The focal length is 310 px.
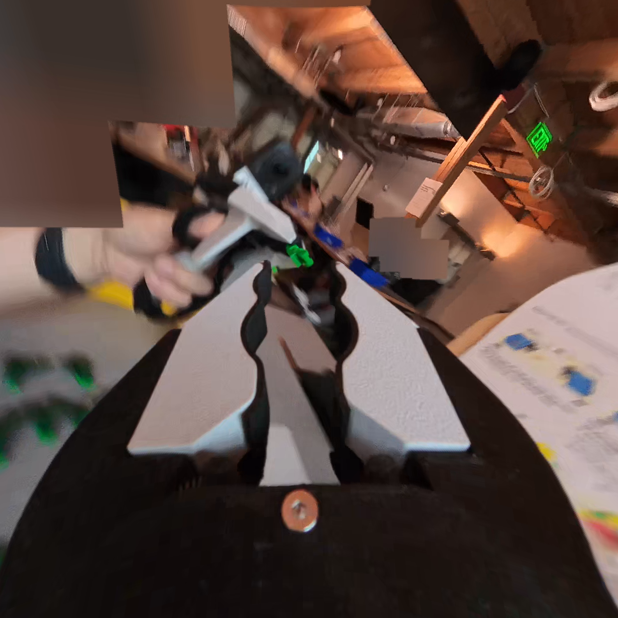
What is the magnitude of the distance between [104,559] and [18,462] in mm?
334

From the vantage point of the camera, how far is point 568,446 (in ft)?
1.13

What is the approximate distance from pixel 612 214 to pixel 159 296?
6.94 m

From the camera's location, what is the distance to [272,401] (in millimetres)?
545

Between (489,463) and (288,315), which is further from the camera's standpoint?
(288,315)

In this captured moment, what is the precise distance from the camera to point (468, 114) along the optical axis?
3081 mm

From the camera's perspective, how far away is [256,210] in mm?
186

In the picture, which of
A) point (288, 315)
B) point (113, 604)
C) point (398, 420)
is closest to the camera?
point (113, 604)

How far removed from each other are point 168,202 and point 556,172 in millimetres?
4759

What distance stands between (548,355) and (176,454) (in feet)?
1.54

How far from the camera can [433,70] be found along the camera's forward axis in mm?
2713

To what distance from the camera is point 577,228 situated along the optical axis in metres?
4.97

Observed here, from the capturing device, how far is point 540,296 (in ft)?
1.48

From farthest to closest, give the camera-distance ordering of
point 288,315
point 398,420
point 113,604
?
point 288,315 → point 398,420 → point 113,604

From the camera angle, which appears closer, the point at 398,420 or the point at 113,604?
the point at 113,604

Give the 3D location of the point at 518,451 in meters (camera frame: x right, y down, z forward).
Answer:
(0.041, 0.028, 0.065)

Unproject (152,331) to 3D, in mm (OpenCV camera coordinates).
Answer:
(-260, 36, 518)

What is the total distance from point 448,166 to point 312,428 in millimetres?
3741

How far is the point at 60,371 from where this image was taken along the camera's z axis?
0.37 metres

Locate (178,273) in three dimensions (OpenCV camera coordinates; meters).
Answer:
(-0.098, -0.027, 0.232)

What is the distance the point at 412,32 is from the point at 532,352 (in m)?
3.17

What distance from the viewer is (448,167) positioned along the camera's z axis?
342.6 centimetres
